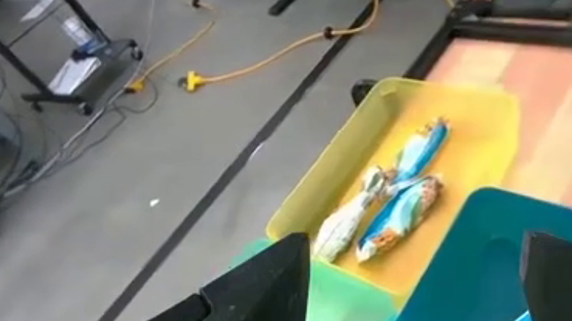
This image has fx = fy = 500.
the point at 379,248 depth from viewpoint ... 0.51 m
the point at 343,67 camera depth ... 2.42 m
the point at 151,281 camera range ... 1.95 m
